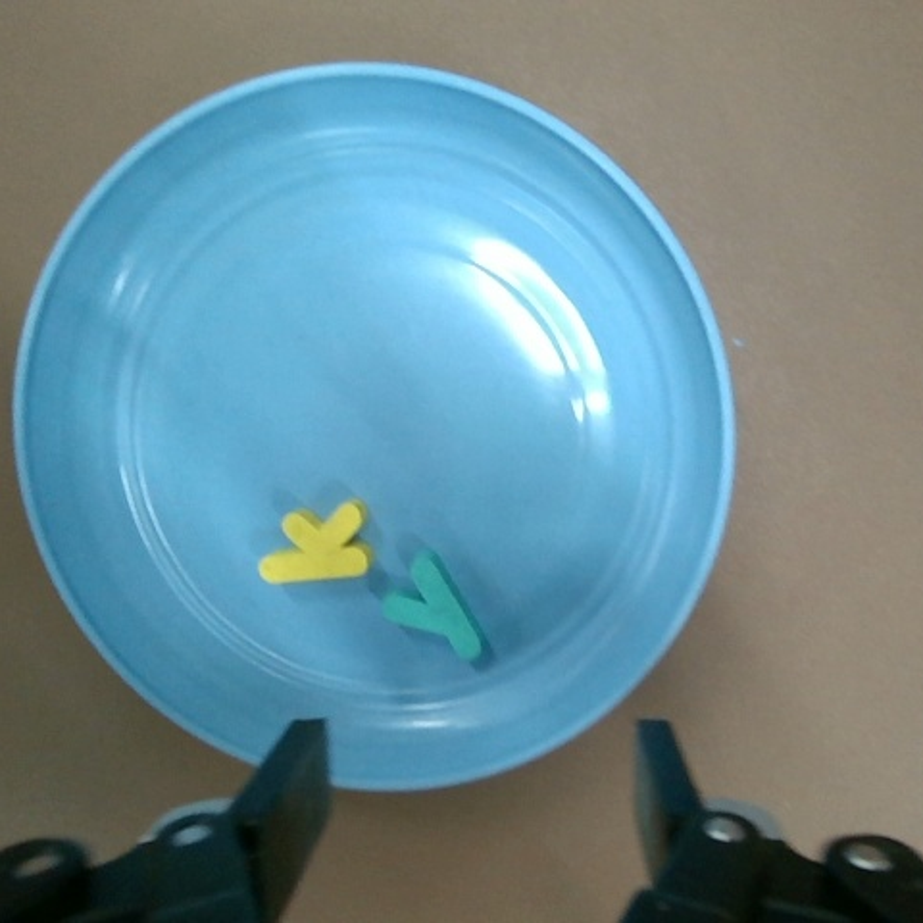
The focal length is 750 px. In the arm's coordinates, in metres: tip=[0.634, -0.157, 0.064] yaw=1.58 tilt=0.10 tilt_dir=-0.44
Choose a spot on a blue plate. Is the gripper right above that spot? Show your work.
Blue plate: at (195, 289)
Spot straight below the gripper: (501, 641)
Error right in the picture ≈ -0.085 m
Error up in the picture ≈ 0.105 m
Picture right, in the arm's axes = (cos(yaw), sin(yaw)) = (cos(1.58), sin(1.58)) = (-0.009, 1.000)
Picture up, in the arm's axes = (-sin(yaw), cos(yaw)) = (-1.000, -0.009)
Move = error right · picture right + error up · picture up = -0.085 · (-0.009, 1.000) + 0.105 · (-1.000, -0.009) = (-0.104, -0.086) m
Goal = tip + move = (0.634, -0.157) + (-0.104, -0.086) = (0.530, -0.243) m
Length of the move = √((-0.104)² + (-0.086)²) = 0.135 m
Lined up (within 0.02 m)? 0.135 ≥ 0.02, so no
